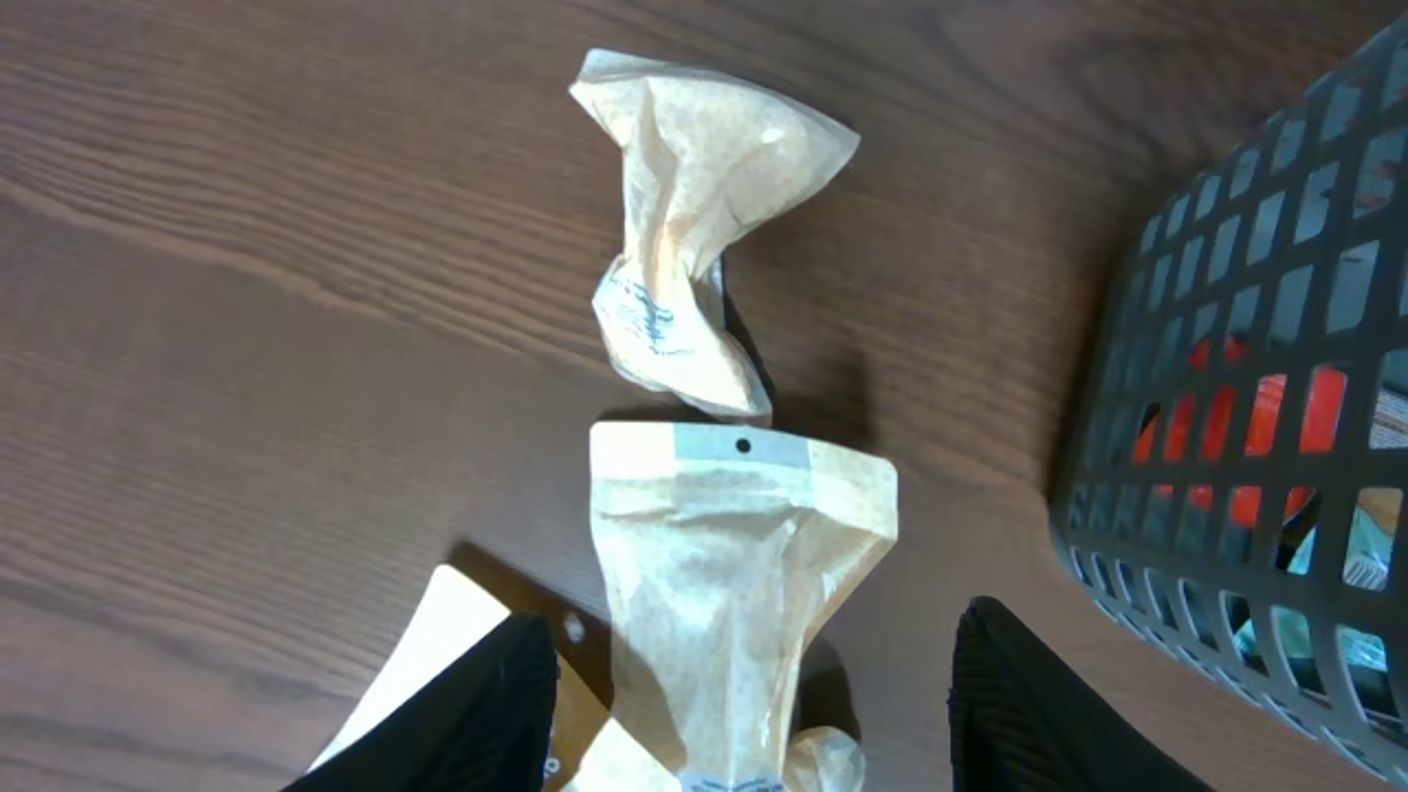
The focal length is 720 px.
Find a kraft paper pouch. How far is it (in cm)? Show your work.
Position in the image: (735, 152)
Edge pixels: (630, 378), (725, 79)
Size in the image = √((725 − 630)² + (378 − 79)²) = 314 px
Physical size ≈ 15.5 cm
Distance = focal length × physical size / size in the image = 720 × 15.5 / 314 = 35.5 cm
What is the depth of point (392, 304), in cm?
38.1
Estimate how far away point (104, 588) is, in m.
0.363
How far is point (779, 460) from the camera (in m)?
0.341
